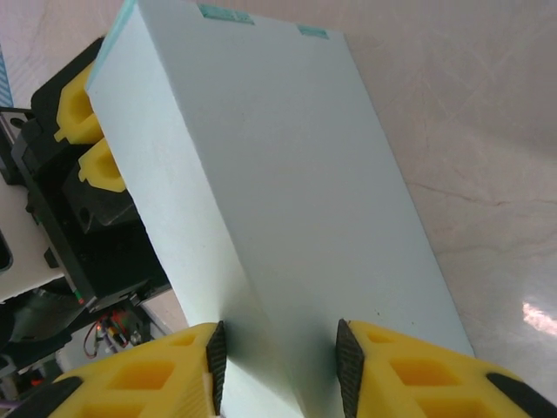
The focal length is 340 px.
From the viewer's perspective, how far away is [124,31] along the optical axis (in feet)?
0.267

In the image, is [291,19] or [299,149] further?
[291,19]

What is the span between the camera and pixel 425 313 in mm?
130

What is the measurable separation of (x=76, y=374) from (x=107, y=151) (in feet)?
0.246

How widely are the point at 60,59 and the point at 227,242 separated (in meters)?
0.372

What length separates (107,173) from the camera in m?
0.116

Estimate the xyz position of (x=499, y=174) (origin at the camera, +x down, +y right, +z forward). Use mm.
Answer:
(-13, 84, 126)

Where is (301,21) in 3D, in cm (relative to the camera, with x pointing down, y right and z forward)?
(-8.8, 1.3, 15.9)

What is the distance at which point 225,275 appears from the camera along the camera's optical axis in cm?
8.4

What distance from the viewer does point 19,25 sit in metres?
0.387

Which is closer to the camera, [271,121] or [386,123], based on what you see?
[271,121]

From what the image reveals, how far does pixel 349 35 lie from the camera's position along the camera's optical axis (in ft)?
0.480

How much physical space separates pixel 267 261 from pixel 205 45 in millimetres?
57

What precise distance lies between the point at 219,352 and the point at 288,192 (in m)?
0.046

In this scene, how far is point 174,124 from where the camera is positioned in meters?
0.080

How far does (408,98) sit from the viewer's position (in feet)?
0.455

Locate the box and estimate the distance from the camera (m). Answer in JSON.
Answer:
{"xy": [287, 174], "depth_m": 0.095}

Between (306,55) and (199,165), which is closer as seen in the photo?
(199,165)
